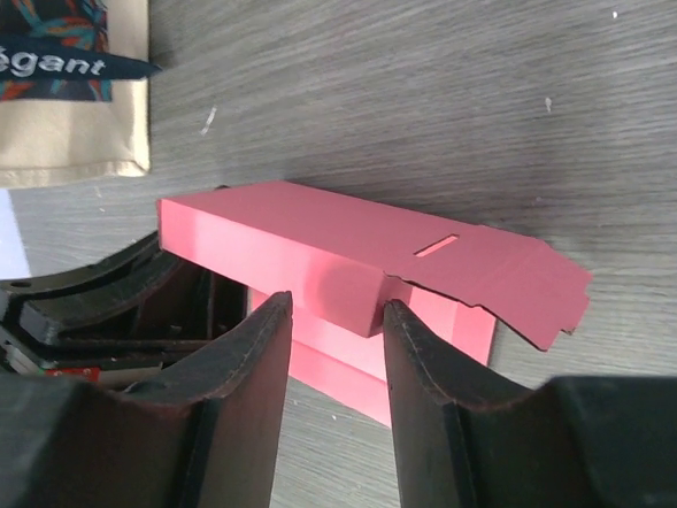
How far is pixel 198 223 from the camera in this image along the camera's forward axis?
0.639ft

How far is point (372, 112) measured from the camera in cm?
22.5

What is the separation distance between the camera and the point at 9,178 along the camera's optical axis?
29.2 centimetres

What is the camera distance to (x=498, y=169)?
19.4 cm

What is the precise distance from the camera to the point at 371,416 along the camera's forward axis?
0.27 m

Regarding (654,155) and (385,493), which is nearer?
(654,155)

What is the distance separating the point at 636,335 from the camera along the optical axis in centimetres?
17.6

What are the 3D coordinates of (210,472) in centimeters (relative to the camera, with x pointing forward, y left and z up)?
(6.3, 1.8, -3.1)

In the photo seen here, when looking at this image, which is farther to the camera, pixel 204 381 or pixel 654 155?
pixel 654 155

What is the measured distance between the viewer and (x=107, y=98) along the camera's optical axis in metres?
0.32

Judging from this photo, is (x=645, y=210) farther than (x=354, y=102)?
No

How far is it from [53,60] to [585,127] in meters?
0.29

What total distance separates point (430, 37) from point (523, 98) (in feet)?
0.17

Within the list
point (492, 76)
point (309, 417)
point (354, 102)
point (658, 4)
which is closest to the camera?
point (658, 4)

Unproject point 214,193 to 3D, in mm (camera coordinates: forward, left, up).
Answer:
(224, 62, 30)

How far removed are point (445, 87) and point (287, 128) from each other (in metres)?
0.10

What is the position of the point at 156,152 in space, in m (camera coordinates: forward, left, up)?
(0.348, 0.140, 0.079)

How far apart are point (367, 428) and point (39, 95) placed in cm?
29.8

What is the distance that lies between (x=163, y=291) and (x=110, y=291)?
0.93 inches

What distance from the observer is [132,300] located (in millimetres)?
185

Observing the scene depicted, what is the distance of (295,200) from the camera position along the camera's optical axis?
0.715ft

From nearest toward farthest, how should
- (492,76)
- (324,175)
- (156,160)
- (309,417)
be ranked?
(492,76), (324,175), (309,417), (156,160)

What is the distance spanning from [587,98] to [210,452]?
176mm
